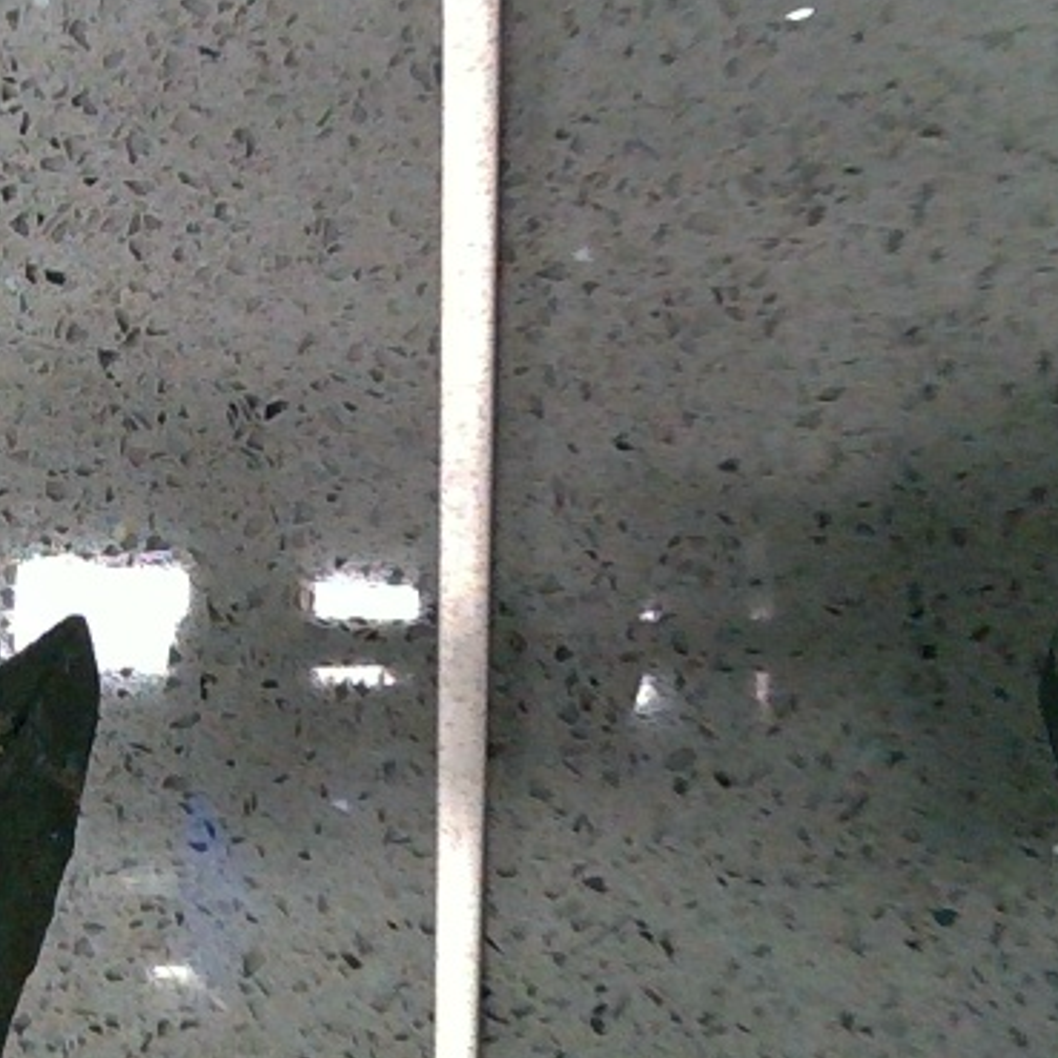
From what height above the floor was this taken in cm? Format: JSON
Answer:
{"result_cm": 14.5}
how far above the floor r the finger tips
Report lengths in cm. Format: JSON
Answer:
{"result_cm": 4.5}
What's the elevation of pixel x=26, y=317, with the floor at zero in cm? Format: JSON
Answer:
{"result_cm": 0.0}
